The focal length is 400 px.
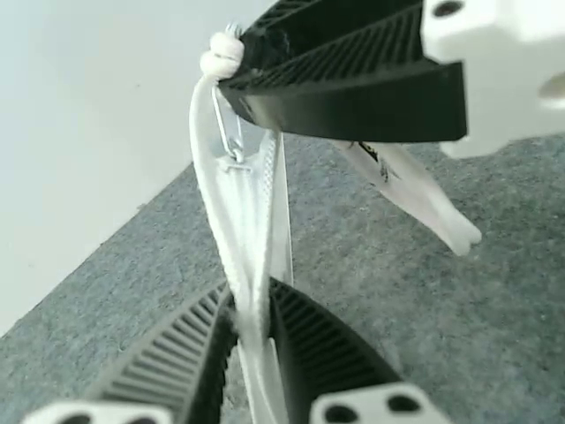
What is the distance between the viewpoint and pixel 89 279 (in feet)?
1.364

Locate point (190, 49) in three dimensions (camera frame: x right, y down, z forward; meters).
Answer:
(-0.108, -0.197, 0.472)

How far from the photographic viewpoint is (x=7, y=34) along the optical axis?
356mm

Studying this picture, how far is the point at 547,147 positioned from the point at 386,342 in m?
0.190

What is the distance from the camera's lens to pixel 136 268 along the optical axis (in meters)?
0.397

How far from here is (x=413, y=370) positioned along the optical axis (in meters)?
0.238

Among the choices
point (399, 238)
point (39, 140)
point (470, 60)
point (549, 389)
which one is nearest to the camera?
point (470, 60)

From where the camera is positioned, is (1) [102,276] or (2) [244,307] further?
(1) [102,276]

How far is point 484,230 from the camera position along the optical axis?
27.6cm

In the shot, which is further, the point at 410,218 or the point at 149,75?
the point at 149,75

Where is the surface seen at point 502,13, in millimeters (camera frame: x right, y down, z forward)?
(39, -36, 71)

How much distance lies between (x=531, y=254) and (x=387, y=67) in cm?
22.4

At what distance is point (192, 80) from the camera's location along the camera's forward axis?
484 millimetres

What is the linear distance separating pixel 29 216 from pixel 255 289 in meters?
0.378

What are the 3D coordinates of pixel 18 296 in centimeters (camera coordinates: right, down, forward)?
(-27.4, 8.4, 41.7)

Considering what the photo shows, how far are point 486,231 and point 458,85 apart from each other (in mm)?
227

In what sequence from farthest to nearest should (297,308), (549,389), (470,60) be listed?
(549,389) > (297,308) > (470,60)

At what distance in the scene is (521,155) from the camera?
30.1 centimetres

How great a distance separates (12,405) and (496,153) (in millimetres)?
460

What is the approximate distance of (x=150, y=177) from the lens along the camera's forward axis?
1.575 feet

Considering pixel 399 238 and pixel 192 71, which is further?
pixel 192 71

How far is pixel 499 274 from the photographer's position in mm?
254
